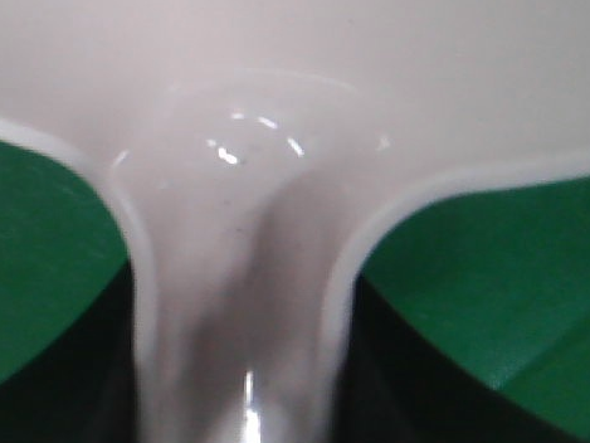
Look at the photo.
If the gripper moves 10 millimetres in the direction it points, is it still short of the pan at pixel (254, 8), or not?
yes
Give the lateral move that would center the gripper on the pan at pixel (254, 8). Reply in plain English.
The side offset from the fingertips to the pan at pixel (254, 8) works out to 4 millimetres right.
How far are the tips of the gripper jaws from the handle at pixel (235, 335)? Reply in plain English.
The handle at pixel (235, 335) lies roughly 24 millimetres from the fingertips.
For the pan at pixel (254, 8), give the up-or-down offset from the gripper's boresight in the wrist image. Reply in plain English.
Viewed through the wrist-mounted camera, the pan at pixel (254, 8) is displaced vertically from the gripper's boresight by 49 millimetres up.
